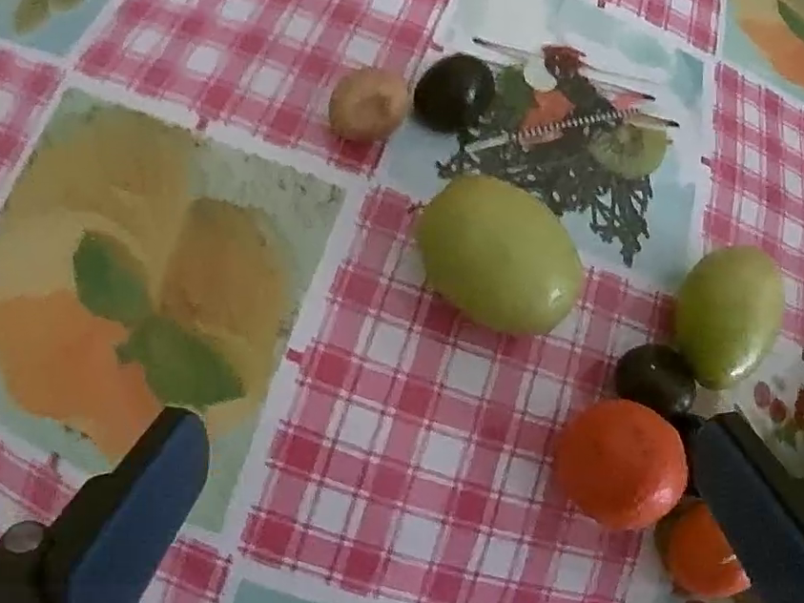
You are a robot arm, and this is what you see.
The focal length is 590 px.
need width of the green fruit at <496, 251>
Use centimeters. 5.0 cm or so.
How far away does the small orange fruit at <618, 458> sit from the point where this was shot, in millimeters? It's roughly 147 mm from the lens.
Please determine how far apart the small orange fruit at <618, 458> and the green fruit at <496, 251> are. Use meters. Around 0.066 m, point to point.
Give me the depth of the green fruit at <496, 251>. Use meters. Looks like 0.159 m.
